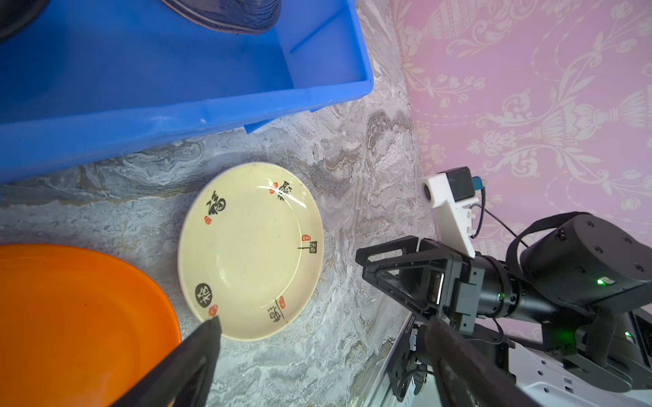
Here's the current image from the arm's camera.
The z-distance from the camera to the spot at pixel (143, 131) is 9cm.
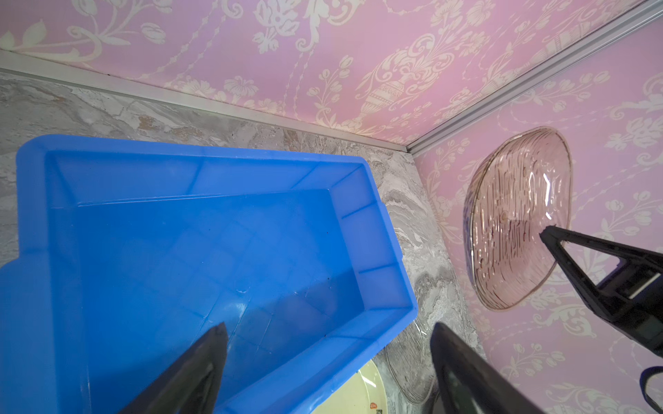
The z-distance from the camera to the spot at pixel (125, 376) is 20cm.
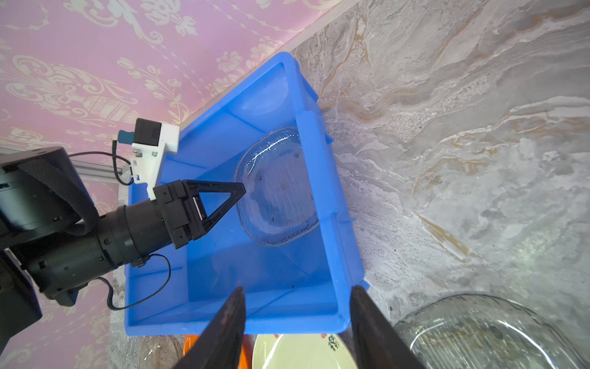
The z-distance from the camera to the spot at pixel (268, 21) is 33cm.
